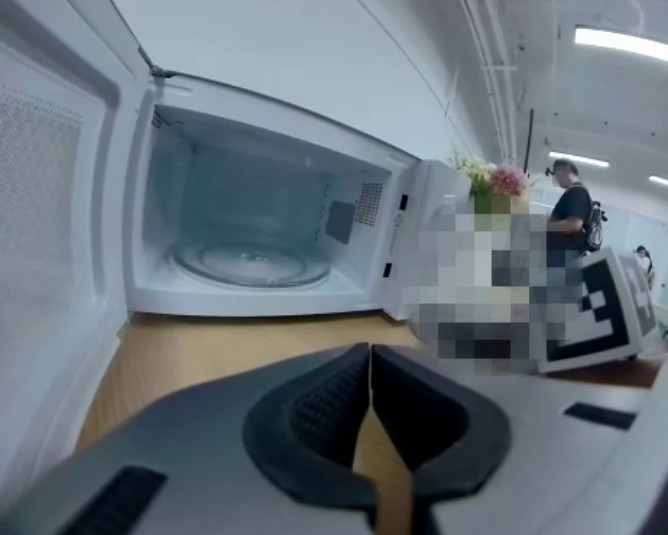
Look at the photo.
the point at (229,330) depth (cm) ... 25.1
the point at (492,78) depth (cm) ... 153.6
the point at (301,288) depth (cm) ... 29.6
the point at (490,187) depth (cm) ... 29.9
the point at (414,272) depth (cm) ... 30.0
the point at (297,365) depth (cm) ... 9.0
